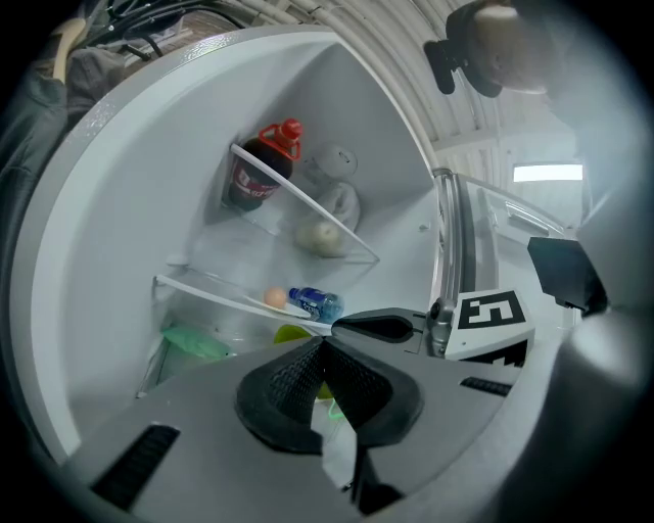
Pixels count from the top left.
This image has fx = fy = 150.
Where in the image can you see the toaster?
not visible
